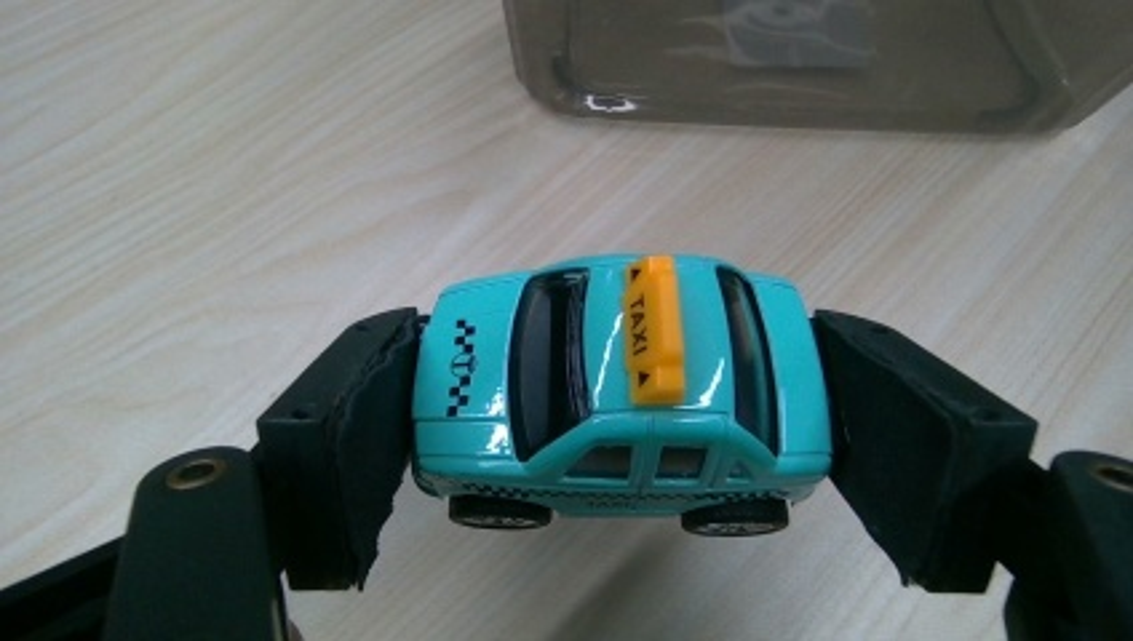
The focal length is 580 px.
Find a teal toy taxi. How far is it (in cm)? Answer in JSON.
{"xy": [618, 391], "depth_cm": 7.2}
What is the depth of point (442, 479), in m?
0.079
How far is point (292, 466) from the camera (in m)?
0.064
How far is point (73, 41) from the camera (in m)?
0.225
